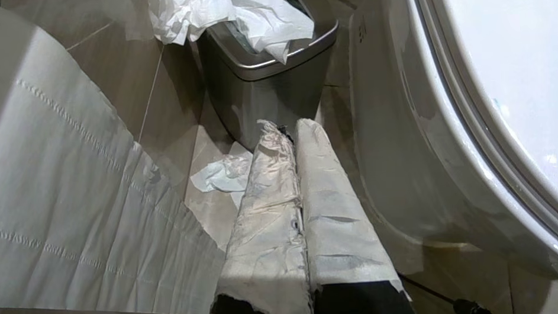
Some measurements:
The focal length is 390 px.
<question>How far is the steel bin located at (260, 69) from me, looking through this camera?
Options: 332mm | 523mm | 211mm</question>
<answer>523mm</answer>
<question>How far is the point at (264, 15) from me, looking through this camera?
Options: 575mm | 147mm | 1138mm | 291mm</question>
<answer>575mm</answer>
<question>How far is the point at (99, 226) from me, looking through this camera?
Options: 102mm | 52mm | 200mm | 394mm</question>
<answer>200mm</answer>
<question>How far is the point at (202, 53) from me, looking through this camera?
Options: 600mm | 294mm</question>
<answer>600mm</answer>
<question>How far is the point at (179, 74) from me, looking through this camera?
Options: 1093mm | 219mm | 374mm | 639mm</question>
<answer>639mm</answer>
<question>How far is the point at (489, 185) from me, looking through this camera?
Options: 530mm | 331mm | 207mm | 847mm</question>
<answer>331mm</answer>
